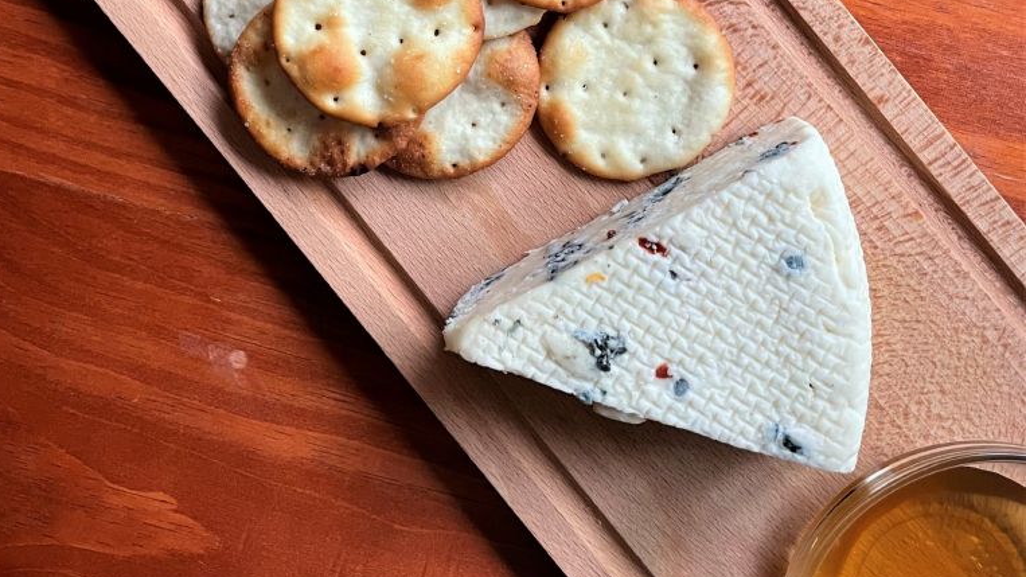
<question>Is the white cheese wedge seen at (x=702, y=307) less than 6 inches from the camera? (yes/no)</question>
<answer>No.</answer>
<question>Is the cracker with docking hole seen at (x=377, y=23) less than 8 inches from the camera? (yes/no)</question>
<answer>No.</answer>
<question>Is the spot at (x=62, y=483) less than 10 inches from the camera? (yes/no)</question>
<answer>No.</answer>
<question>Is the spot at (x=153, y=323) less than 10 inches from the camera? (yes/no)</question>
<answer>No.</answer>
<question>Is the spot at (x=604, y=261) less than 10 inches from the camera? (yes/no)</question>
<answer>No.</answer>
